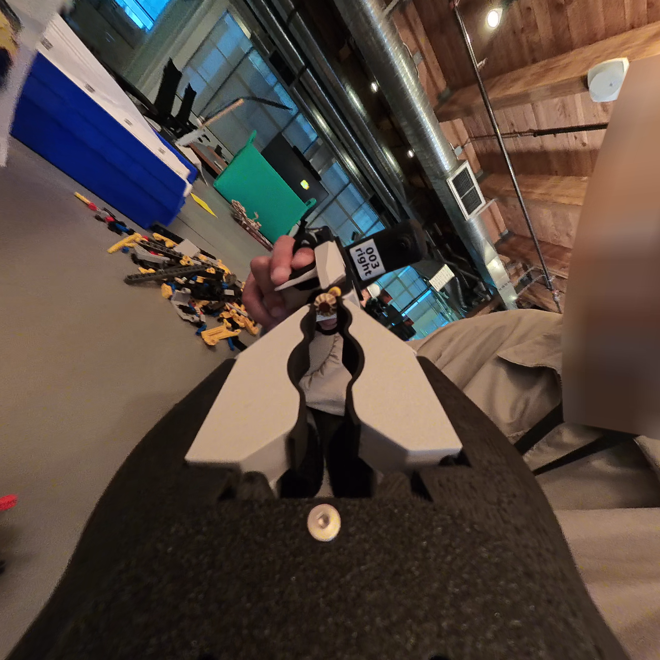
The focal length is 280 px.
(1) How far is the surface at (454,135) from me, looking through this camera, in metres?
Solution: around 3.94 metres
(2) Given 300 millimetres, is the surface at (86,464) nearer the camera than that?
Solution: yes
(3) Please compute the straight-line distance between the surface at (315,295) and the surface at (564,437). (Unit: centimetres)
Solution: around 35 centimetres
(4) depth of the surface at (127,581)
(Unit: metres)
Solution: around 0.04 metres
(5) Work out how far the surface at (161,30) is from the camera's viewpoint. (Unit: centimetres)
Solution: around 464 centimetres
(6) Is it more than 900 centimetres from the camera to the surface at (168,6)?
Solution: no
